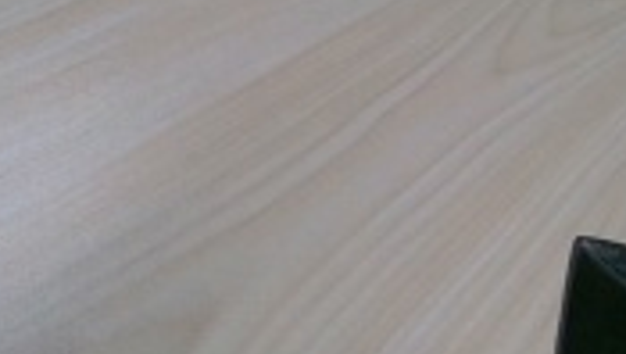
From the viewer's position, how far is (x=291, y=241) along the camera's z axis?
0.179m

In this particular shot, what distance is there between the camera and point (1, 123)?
153 mm

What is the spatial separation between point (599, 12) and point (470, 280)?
152 millimetres

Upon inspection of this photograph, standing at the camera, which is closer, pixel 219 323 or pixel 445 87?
pixel 219 323

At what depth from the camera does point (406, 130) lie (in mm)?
220

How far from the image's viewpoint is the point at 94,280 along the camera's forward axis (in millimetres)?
148

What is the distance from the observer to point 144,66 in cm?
18.1

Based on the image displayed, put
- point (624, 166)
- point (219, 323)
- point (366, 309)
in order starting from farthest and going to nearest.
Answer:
point (624, 166) > point (366, 309) > point (219, 323)

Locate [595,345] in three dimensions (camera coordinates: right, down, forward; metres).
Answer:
(0.032, 0.020, 0.094)

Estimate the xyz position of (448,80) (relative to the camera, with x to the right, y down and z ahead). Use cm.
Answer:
(3.9, -2.8, 24.1)

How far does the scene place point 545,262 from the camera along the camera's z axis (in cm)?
22.3

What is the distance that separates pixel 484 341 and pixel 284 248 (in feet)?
0.188

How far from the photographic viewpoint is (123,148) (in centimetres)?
16.7

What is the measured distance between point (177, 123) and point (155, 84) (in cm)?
1.1

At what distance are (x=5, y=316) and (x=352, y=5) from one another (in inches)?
5.57

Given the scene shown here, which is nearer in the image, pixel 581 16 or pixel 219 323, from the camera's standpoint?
pixel 219 323

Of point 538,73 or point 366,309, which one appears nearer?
point 366,309

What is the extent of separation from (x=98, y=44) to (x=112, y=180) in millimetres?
36

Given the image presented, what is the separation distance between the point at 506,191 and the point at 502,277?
29mm

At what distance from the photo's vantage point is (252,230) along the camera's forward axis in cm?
17.4

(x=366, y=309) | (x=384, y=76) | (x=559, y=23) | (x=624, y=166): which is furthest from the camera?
(x=559, y=23)

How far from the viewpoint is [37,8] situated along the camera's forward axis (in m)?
0.172

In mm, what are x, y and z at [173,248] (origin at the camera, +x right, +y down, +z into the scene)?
(-30, 15, 161)
